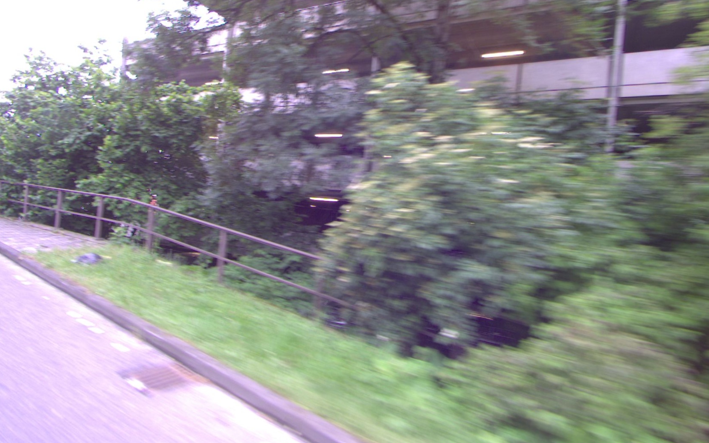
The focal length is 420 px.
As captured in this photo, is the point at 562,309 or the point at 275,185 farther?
the point at 275,185

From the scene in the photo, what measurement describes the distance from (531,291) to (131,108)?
35.8 ft

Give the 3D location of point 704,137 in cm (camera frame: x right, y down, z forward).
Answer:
(391, -91, 459)

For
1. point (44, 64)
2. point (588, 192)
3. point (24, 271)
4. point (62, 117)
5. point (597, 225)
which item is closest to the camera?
point (597, 225)

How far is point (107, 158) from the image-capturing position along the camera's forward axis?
37.0 ft

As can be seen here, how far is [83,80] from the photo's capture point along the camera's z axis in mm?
12702

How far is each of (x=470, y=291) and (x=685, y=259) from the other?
9.07 ft

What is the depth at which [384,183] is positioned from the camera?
5.43m

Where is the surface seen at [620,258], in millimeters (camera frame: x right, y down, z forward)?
(2696, 363, 4188)

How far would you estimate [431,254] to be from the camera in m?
4.71

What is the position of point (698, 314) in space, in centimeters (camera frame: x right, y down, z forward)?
(315, 82, 375)

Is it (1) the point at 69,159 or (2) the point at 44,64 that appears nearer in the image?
(1) the point at 69,159

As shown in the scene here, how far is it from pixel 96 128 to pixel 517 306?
38.9 feet

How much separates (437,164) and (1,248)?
8.48 m

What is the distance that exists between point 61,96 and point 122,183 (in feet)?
10.5

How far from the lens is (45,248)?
8367mm

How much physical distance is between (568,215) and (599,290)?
3.40 feet

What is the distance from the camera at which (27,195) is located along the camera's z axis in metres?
11.9

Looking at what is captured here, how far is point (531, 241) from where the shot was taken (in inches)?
180

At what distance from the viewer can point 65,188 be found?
12767mm

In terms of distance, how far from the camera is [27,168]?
42.4ft

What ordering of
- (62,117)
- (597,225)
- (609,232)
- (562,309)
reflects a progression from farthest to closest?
(62,117) > (609,232) > (597,225) > (562,309)

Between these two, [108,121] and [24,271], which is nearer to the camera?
[24,271]
